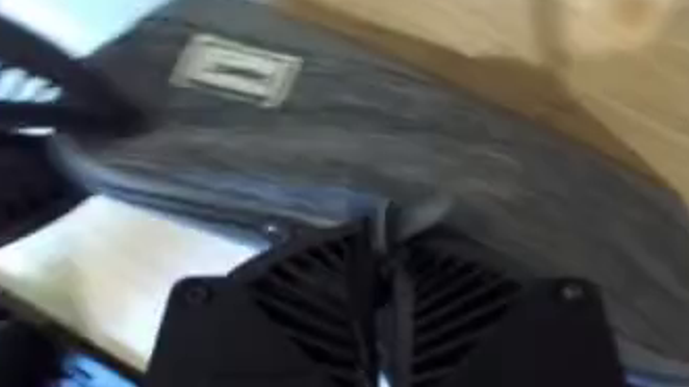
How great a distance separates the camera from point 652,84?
242 millimetres

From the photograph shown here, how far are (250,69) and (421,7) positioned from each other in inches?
2.56

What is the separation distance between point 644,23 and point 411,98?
77 millimetres

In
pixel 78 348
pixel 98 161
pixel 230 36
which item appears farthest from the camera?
pixel 78 348

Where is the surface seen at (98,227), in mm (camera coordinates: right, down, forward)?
(-124, 17, 392)

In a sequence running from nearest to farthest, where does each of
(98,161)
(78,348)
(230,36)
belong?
(98,161) → (230,36) → (78,348)

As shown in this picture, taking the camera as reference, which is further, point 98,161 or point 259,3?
point 259,3

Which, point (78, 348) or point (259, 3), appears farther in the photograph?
point (78, 348)

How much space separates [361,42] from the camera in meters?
0.282

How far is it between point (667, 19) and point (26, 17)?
276mm

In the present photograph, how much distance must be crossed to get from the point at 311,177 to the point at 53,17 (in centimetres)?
18.9

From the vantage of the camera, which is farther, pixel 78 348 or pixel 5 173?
pixel 78 348

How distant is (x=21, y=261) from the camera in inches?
17.10

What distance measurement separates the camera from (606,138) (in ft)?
0.840

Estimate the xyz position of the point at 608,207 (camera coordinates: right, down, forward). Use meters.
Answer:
(0.082, 0.004, 0.233)

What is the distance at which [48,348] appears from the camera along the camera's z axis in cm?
44.8

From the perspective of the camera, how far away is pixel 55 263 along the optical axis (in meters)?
0.421

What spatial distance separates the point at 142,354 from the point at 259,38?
0.232 m

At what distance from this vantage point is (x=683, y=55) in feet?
0.768

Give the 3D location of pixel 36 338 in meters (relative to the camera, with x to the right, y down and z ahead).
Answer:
(-0.177, 0.083, 0.447)

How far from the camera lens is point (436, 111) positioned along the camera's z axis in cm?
24.2

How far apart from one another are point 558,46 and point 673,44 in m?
0.036

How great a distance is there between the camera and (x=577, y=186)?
0.235 metres
